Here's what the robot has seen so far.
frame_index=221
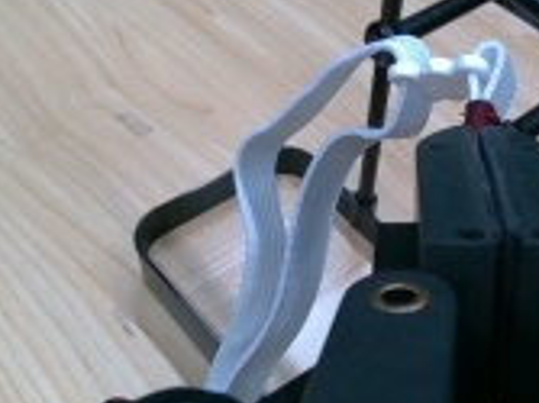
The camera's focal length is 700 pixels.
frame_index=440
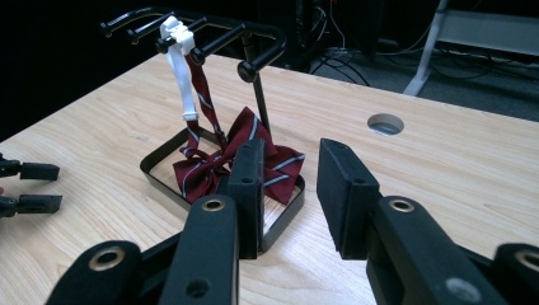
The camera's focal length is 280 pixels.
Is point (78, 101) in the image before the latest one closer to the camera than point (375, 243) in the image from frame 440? No
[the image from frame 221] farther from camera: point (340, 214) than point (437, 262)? Yes
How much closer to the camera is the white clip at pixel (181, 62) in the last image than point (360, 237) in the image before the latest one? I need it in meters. 0.119 m
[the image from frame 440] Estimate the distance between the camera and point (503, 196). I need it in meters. Roughly 0.293 m
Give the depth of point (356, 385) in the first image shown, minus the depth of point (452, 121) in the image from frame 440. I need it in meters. -0.326 m
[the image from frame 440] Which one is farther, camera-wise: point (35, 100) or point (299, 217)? Point (35, 100)
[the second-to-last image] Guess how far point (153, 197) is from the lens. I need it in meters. Roughly 0.386 m
